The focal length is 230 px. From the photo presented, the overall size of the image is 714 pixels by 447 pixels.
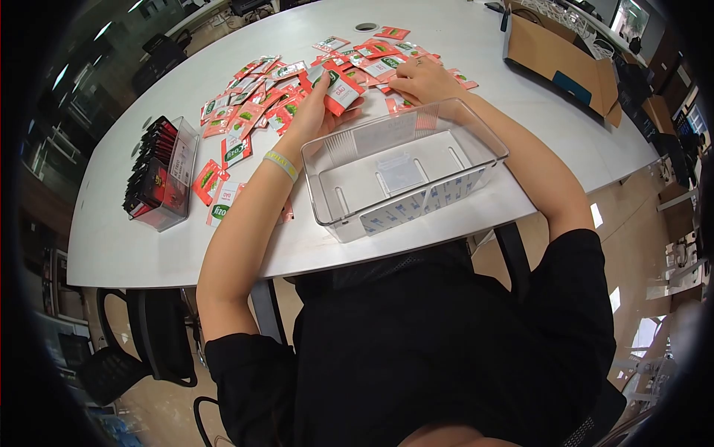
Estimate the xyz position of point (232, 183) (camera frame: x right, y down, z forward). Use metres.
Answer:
(-0.213, -0.037, 0.312)

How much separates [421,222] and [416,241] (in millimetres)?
23

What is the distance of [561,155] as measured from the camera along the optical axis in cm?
28.3

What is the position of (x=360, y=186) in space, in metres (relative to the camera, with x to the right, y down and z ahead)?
(-0.010, -0.027, 0.292)

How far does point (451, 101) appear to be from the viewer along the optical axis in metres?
0.272

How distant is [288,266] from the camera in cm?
26.2

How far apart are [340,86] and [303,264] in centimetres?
24.5

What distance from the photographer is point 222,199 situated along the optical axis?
30.2 centimetres

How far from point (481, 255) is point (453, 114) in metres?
0.836

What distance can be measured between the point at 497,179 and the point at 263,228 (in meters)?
0.307

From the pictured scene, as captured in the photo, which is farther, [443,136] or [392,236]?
[443,136]

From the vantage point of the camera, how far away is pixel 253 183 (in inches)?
9.50

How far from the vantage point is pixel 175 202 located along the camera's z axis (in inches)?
10.85

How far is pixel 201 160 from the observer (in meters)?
0.346

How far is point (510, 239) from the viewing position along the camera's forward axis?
1.321 feet

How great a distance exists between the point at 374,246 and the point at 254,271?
147 mm

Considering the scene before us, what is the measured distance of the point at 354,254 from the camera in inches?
10.40

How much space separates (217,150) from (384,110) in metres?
0.307

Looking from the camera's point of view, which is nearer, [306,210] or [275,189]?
[275,189]

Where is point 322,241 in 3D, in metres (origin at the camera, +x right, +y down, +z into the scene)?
(-0.056, 0.041, 0.274)
